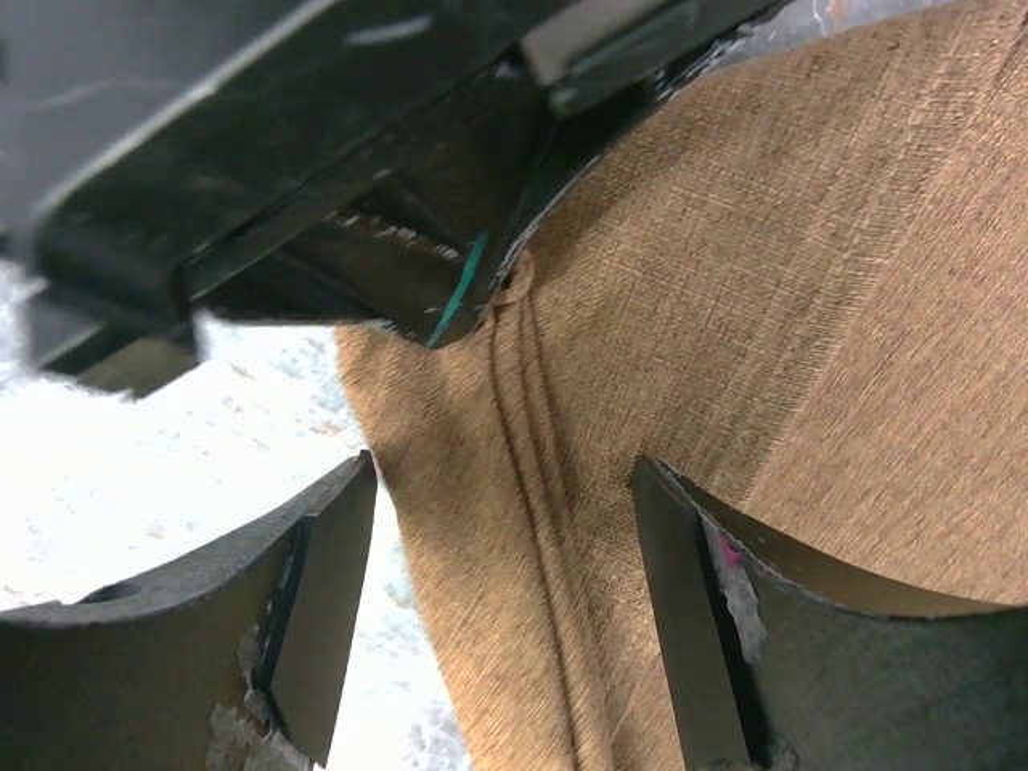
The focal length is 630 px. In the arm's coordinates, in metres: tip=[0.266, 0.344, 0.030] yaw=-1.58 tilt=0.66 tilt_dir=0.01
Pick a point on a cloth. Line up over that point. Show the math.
Cloth: at (773, 304)
Where the gripper would land: (503, 466)
Gap right in the image ≈ 0.066 m
Gap up in the image ≈ 0.039 m
Image right, in the arm's axes = (cos(yaw), sin(yaw)) = (cos(-1.58), sin(-1.58)) = (-0.009, -1.000)
Image up, in the arm's axes = (-sin(yaw), cos(yaw)) = (1.000, -0.009)
Move = gap right × image right + gap up × image up = 0.066 × (-0.009, -1.000) + 0.039 × (1.000, -0.009) = (0.038, -0.066) m
Target = tip + move = (0.266, 0.344) + (0.038, -0.066) = (0.304, 0.278) m
Distance to move = √(0.038² + (-0.066)²) = 0.076 m
Lined up already (within 0.02 m)? 0.076 ≥ 0.02, so no
